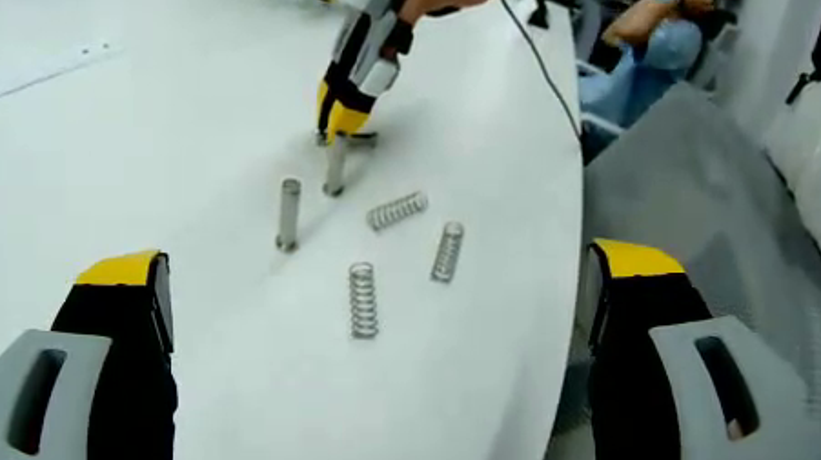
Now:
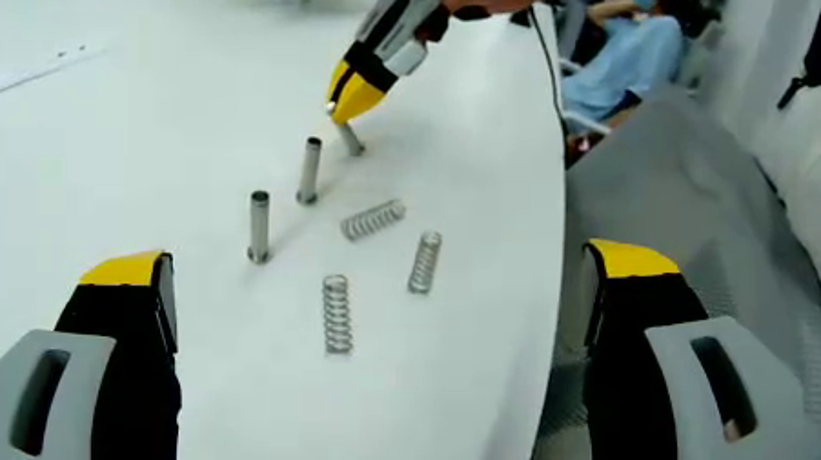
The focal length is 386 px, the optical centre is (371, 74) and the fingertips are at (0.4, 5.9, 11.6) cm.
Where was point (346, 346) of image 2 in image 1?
[371, 332]
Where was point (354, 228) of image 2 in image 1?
[379, 219]
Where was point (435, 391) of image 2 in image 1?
[457, 378]
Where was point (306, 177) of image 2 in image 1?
[333, 169]
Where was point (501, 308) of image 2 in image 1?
[520, 298]
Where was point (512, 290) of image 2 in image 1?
[530, 281]
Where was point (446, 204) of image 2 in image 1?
[467, 197]
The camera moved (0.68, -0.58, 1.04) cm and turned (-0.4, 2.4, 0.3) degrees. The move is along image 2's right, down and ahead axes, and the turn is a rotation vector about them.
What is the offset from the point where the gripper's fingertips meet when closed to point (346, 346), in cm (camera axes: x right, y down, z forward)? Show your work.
Same point in image 1: (371, 332)
Lens distortion: too large to triangulate
Estimated depth ≈ 18.4 cm
Right of the camera ≈ -1.5 cm
Down from the camera ≈ 15.9 cm
Offset = (right, down, depth) − fingertips = (-1.5, 15.9, 18.4) − (0.4, 5.9, 11.6) = (-1.9, 10.0, 6.8) cm
If I closed now, would that point be between the fingertips? no
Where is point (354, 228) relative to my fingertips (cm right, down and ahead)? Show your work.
Same point in image 1: (379, 219)
Lens distortion: too large to triangulate
Estimated depth ≈ 27.3 cm
Right of the camera ≈ -1.3 cm
Down from the camera ≈ 11.6 cm
Offset = (right, down, depth) − fingertips = (-1.3, 11.6, 27.3) − (0.4, 5.9, 11.6) = (-1.7, 5.7, 15.7) cm
If I closed now, would that point be between the fingertips? no
